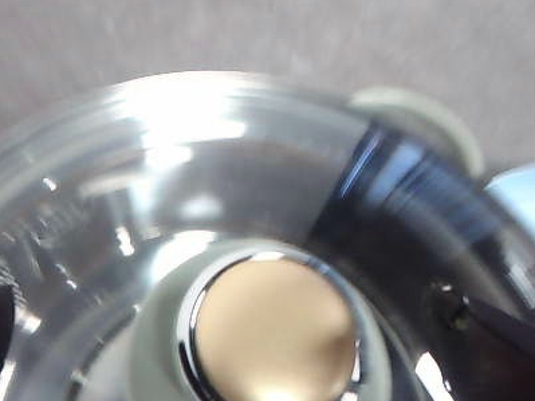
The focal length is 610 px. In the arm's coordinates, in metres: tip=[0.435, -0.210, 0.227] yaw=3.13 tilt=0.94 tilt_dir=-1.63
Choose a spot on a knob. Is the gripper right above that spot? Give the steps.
Knob: pixel (272, 346)
Where the gripper would land: (217, 325)
Offset right in the image ≈ 0.013 m
Offset up in the image ≈ -0.004 m
Image right, in the arm's axes = (cos(yaw), sin(yaw)) = (cos(3.13), sin(3.13)) = (-1.000, 0.012)
Image up, in the arm's axes = (-sin(yaw), cos(yaw)) = (-0.012, -1.000)
Move = offset right × image right + offset up × image up = 0.013 × (-1.000, 0.012) + (-0.004) × (-0.012, -1.000) = (-0.013, 0.004) m
Target = tip + move = (0.435, -0.210) + (-0.013, 0.004) = (0.422, -0.206) m
Distance to move = √((-0.013)² + 0.004²) = 0.014 m
Lined up (within 0.02 m)? 0.014 < 0.02, so yes
